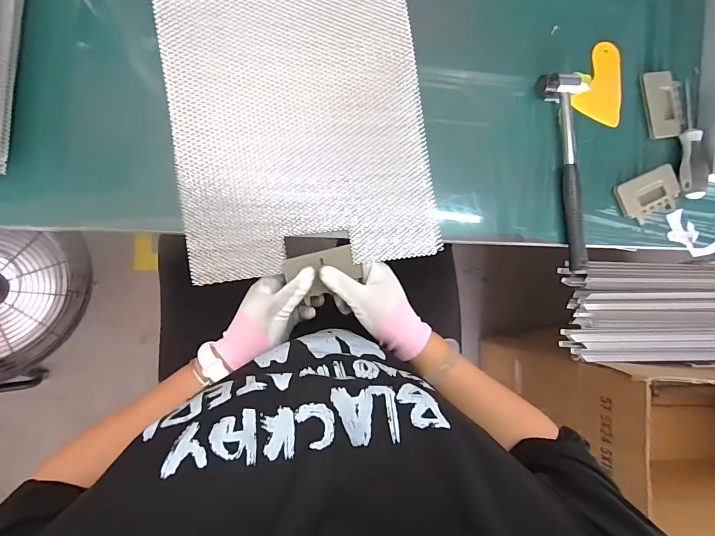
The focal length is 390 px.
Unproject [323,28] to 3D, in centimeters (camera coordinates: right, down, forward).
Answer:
(-3.9, -27.0, 43.8)

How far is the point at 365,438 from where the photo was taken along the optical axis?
277mm

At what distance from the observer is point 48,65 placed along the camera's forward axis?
28.24 inches

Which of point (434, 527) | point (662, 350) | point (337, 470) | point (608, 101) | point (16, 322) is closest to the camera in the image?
point (434, 527)

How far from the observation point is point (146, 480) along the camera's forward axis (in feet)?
0.793

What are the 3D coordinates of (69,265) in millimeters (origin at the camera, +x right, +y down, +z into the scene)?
(-686, -7, 927)

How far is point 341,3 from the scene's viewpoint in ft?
1.433

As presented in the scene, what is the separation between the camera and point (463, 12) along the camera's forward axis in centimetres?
83.6

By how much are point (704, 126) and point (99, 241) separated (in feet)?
4.136

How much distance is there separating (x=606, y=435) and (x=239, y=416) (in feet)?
1.975

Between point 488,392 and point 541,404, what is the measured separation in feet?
1.369

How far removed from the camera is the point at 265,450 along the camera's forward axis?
0.266 meters

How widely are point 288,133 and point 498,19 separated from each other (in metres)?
0.645

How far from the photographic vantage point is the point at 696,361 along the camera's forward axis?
2.320ft

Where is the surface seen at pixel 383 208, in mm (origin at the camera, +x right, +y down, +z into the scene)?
(30, -69, 447)

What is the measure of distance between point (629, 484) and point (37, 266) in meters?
1.194

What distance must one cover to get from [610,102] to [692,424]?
0.779 meters

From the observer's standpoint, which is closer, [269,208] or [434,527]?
[434,527]

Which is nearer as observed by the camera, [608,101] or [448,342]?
[448,342]

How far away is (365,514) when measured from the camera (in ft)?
0.792

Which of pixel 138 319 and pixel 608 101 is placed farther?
pixel 138 319

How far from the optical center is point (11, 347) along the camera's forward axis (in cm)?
84.0

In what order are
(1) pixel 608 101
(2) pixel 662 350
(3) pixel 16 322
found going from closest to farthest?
1. (1) pixel 608 101
2. (2) pixel 662 350
3. (3) pixel 16 322
